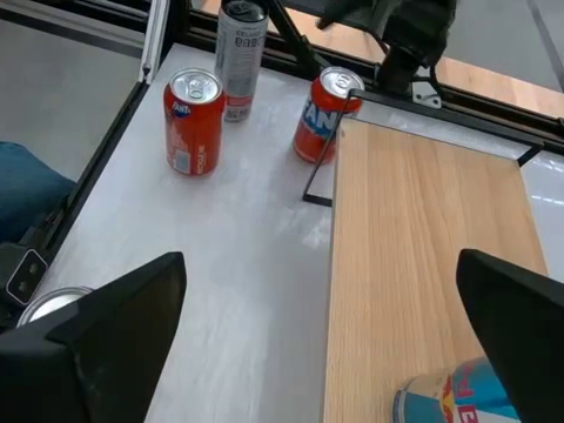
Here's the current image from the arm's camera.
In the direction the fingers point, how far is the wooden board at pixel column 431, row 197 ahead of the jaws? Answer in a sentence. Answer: Measured along the approach axis, the fingertips are short of the wooden board at pixel column 431, row 197 by 234mm.
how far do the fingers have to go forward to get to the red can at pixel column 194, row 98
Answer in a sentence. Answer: Depth-wise, along the approach, the red can at pixel column 194, row 98 lies in front of the fingers by 301mm.
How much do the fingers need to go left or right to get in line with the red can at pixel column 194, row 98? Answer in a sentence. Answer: In the left-right direction, the red can at pixel column 194, row 98 is displaced from the claw by 103mm to the left.
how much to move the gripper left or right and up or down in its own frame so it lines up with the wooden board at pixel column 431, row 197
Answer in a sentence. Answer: The sideways and vertical offset from the gripper's axis to the wooden board at pixel column 431, row 197 is 122mm to the right and 58mm down.
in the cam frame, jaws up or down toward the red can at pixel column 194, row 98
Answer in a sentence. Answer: In the gripper's camera frame, the direction toward the red can at pixel column 194, row 98 is up.
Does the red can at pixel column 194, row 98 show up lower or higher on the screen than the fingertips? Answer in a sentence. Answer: The red can at pixel column 194, row 98 is higher in the photo.
